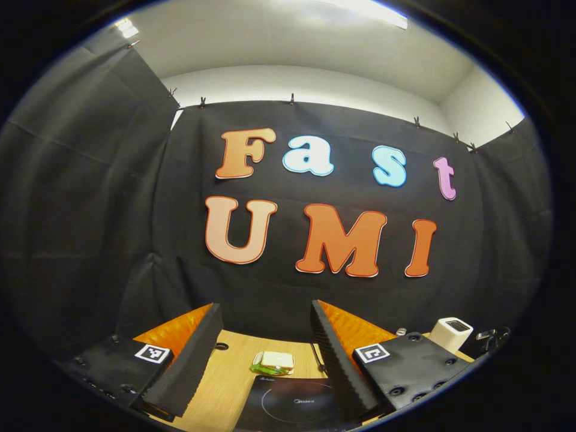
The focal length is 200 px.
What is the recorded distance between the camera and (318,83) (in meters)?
1.291

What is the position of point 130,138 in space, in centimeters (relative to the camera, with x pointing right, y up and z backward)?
(-65.8, 39.0, -54.7)

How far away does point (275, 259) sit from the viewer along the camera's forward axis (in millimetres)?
745

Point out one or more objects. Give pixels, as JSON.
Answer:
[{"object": "induction cooktop", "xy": [293, 408]}]

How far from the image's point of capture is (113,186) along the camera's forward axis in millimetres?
491

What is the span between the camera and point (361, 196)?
75.1 cm

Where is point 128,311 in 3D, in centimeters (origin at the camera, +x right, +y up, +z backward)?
(-62.4, -45.1, -47.6)

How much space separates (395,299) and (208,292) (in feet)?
2.791

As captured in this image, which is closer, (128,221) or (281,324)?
(128,221)

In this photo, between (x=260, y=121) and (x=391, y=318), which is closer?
(x=391, y=318)

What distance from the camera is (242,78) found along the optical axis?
4.351ft

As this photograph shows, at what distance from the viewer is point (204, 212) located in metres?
0.785

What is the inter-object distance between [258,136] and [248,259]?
641 mm

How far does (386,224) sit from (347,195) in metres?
0.218

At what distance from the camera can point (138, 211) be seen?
24.90 inches

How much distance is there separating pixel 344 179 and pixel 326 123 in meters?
0.359

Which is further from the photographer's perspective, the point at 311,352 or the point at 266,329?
the point at 266,329

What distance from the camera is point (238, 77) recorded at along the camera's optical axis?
1327 millimetres
